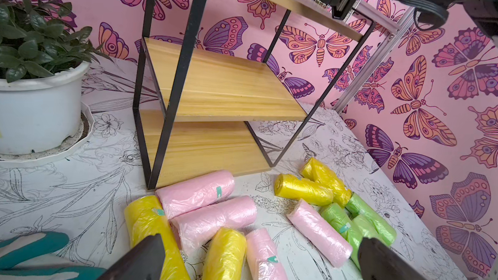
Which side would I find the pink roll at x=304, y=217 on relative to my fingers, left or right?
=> right
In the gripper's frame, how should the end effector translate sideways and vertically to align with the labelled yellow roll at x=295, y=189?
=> 3.0 inches right; 9.5 inches down
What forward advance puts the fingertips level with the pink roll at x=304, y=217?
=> 9.8 inches
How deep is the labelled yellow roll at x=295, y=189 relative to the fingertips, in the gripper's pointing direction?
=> 12.2 inches
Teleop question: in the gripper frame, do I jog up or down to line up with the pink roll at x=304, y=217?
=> down
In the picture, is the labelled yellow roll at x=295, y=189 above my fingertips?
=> yes
